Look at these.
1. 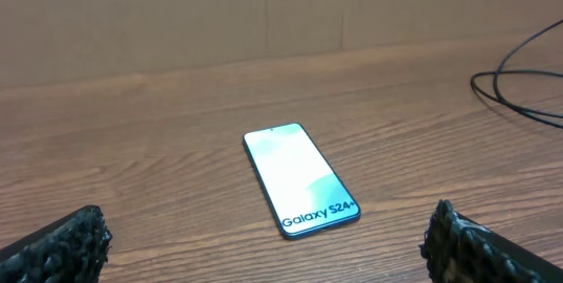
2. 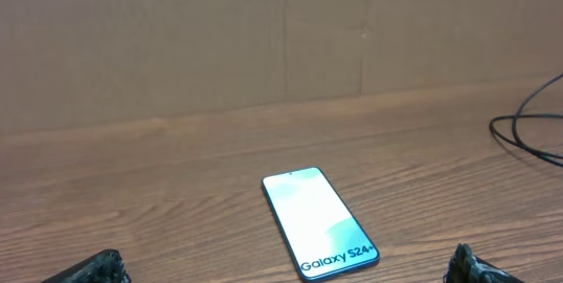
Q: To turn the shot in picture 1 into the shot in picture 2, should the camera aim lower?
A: No
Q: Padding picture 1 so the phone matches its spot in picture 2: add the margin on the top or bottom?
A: Top
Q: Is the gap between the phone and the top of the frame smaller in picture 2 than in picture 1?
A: No
